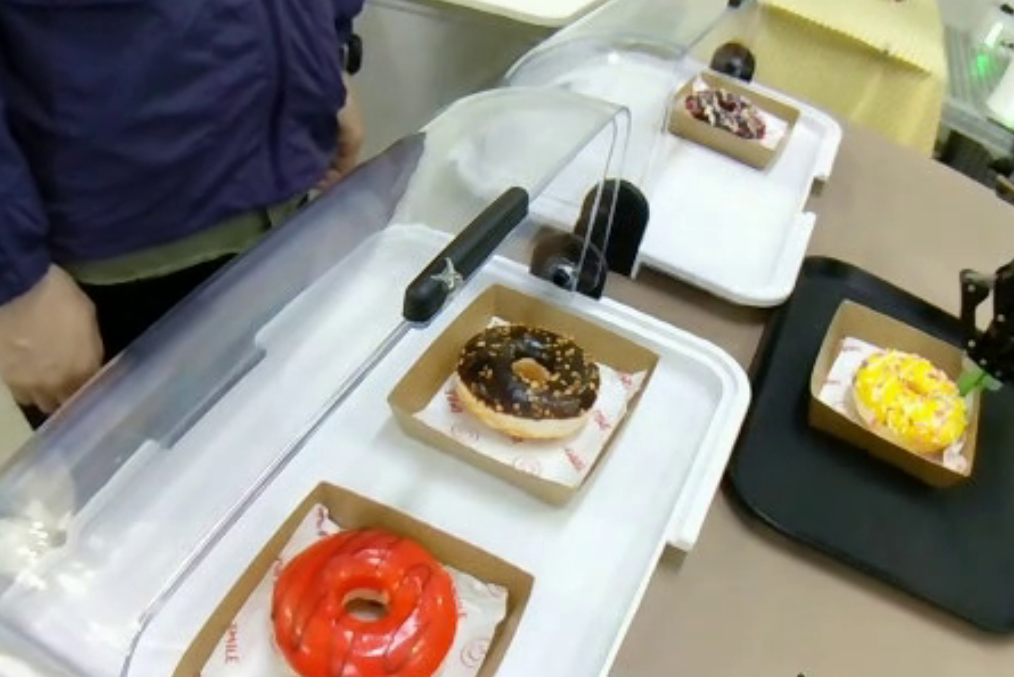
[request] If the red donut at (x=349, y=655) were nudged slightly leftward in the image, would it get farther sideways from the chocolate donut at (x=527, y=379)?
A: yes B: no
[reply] A: yes
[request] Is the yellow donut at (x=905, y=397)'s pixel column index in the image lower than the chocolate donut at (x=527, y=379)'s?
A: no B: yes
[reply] A: no
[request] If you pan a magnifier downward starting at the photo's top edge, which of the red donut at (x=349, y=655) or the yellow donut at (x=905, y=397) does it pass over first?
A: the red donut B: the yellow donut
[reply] B: the yellow donut
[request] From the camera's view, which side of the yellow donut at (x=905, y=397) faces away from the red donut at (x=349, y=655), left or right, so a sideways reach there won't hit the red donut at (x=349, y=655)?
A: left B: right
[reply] B: right
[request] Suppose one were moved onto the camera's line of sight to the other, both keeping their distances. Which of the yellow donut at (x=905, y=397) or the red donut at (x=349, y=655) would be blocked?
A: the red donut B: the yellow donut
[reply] B: the yellow donut
